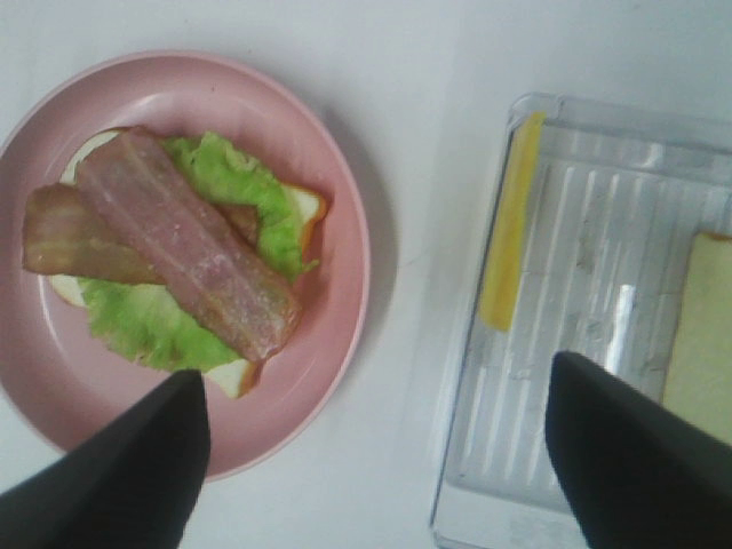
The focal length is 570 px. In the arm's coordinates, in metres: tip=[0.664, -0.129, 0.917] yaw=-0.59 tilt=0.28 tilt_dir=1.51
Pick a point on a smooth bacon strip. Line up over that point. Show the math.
Smooth bacon strip: pixel (214, 275)
Where the gripper would land: (408, 273)
Error right in the image ≈ -0.090 m
Error up in the image ≈ 0.002 m
Image right, in the arm's axes = (cos(yaw), sin(yaw)) = (cos(-0.59), sin(-0.59)) = (0.831, -0.556)
Image up, in the arm's axes = (-sin(yaw), cos(yaw)) = (0.556, 0.831)
Move = error right * image right + error up * image up = -0.090 * (0.831, -0.556) + 0.002 * (0.556, 0.831) = (-0.074, 0.052) m
Goal = tip + move = (0.664, -0.129) + (-0.074, 0.052) = (0.590, -0.077) m
Length of the move = sqrt((-0.074)^2 + 0.052^2) = 0.090 m
Lined up to begin with (within 0.02 m)? 0.090 >= 0.02, so no
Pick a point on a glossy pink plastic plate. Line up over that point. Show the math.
Glossy pink plastic plate: pixel (64, 382)
Where the gripper would land: (408, 273)
Error right in the image ≈ -0.181 m
Error up in the image ≈ -0.061 m
Image right, in the arm's axes = (cos(yaw), sin(yaw)) = (cos(-0.59), sin(-0.59)) = (0.831, -0.556)
Image up, in the arm's axes = (-sin(yaw), cos(yaw)) = (0.556, 0.831)
Move = error right * image right + error up * image up = -0.181 * (0.831, -0.556) + (-0.061) * (0.556, 0.831) = (-0.184, 0.050) m
Goal = tip + move = (0.664, -0.129) + (-0.184, 0.050) = (0.480, -0.079) m
Length of the move = sqrt((-0.184)^2 + 0.050^2) = 0.191 m
Lined up to begin with (within 0.02 m)? 0.191 >= 0.02, so no
